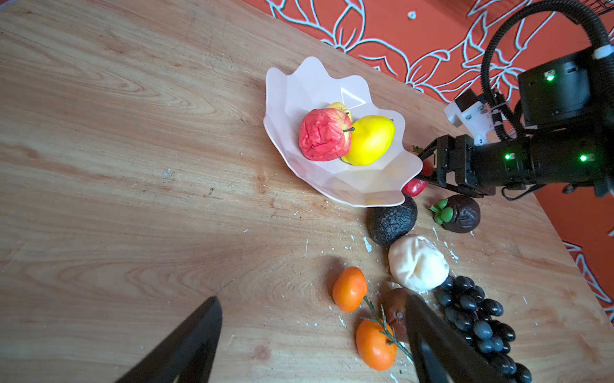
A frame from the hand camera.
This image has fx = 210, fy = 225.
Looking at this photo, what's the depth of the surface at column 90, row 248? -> 18.2 cm.
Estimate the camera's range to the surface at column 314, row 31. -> 52.9 cm.
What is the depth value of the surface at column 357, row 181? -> 32.9 cm.
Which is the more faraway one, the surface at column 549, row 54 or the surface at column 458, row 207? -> The surface at column 549, row 54.
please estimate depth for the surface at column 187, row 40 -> 34.8 cm.
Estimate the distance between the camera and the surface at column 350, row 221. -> 30.7 cm.
